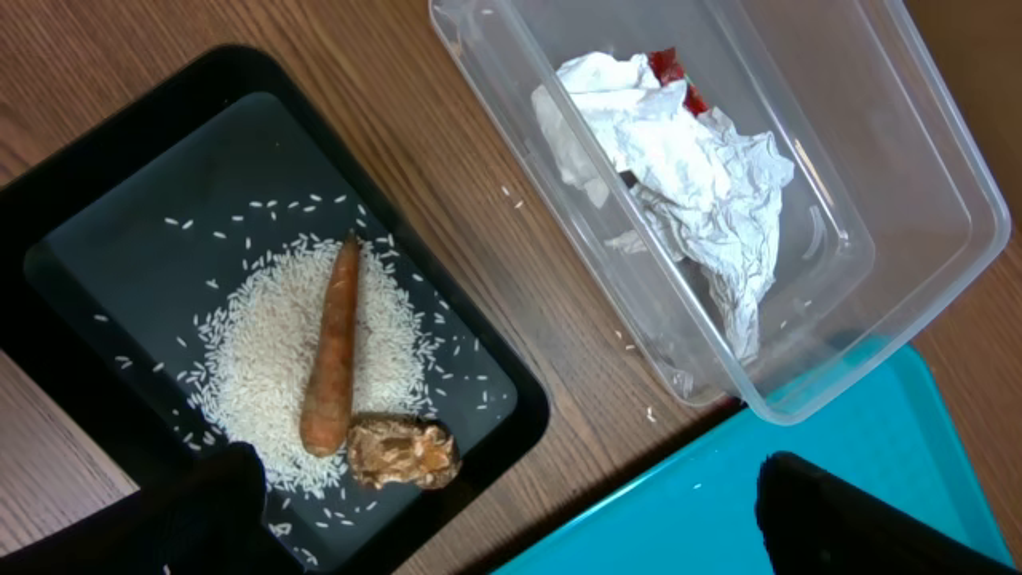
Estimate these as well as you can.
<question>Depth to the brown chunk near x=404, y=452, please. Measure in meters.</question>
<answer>0.298</answer>
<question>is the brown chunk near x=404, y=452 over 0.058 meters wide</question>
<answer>no</answer>
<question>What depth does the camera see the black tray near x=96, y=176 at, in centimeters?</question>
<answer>27.3</answer>
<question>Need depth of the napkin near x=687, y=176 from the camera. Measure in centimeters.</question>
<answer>30.1</answer>
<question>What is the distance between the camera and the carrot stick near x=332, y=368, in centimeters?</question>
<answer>28.4</answer>
